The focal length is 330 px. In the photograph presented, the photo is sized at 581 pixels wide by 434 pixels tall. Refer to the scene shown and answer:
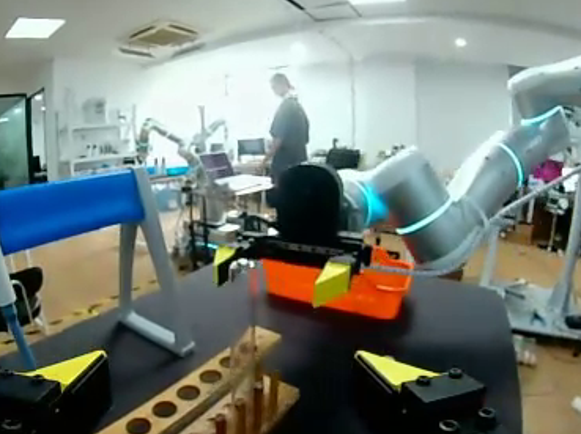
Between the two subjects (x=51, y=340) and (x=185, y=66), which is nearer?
(x=51, y=340)

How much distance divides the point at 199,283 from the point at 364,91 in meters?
5.14

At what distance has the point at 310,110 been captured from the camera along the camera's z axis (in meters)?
5.61

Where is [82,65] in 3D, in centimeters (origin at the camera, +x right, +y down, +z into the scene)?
(-298.0, -236.8, 393.0)

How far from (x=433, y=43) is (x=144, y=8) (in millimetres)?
3635

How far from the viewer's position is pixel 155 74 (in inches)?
200.10

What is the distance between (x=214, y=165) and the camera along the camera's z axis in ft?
8.00

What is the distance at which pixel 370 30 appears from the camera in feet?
12.24

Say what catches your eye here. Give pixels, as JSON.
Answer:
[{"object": "rack", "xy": [189, 431]}]

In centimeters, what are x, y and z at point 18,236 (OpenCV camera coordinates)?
(-27.4, 1.7, 25.8)

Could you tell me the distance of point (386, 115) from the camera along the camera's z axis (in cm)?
504.9

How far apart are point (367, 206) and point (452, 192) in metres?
0.16

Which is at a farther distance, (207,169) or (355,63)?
(355,63)

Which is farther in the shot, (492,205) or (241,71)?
(241,71)

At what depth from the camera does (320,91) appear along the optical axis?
17.933ft

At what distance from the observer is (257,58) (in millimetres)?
5155

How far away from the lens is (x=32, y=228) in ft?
0.90

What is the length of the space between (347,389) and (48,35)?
4.32 meters
